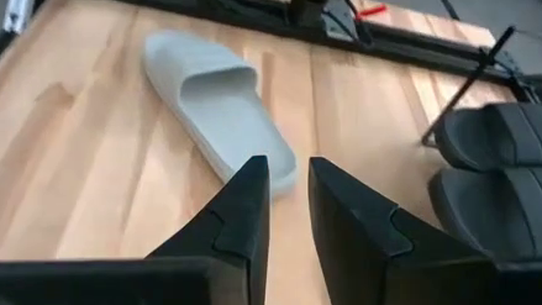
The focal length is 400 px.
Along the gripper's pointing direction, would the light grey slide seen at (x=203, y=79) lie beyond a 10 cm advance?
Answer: yes
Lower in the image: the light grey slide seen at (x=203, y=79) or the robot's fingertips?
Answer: the robot's fingertips
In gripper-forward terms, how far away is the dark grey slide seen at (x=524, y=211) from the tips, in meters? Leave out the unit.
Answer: 0.190
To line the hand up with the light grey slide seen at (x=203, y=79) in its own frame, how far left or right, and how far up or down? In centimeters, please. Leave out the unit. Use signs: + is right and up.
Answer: -7.3, -7.6
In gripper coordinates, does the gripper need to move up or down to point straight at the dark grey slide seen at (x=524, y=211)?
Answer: down
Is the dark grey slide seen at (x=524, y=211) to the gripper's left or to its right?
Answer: right
